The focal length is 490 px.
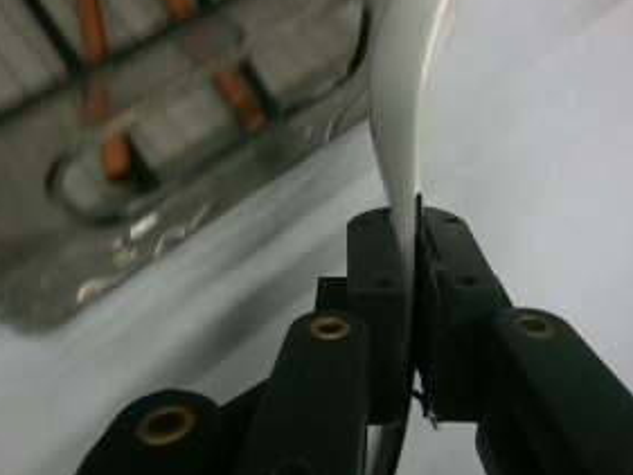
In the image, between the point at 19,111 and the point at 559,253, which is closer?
the point at 19,111

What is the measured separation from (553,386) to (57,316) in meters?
0.127

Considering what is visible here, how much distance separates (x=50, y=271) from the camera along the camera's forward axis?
4.71 inches

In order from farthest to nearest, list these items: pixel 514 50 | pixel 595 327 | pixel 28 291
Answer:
pixel 514 50 → pixel 595 327 → pixel 28 291

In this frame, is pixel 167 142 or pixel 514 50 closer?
pixel 167 142

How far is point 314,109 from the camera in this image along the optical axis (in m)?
0.140

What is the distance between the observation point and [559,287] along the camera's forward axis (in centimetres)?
15.1

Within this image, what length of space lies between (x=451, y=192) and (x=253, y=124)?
70 mm

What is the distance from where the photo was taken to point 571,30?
0.638 feet

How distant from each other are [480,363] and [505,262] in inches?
3.51

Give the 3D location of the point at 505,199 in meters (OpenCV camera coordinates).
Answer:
(0.065, -0.013, 0.163)

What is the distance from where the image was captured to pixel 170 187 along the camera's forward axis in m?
0.124

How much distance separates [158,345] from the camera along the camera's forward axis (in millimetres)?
142

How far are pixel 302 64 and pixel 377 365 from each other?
0.137 m

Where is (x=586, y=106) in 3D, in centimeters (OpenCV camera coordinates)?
(10.4, -5.0, 17.9)

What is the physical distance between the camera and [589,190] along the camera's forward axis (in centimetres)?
16.5

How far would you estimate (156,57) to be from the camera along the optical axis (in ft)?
0.291
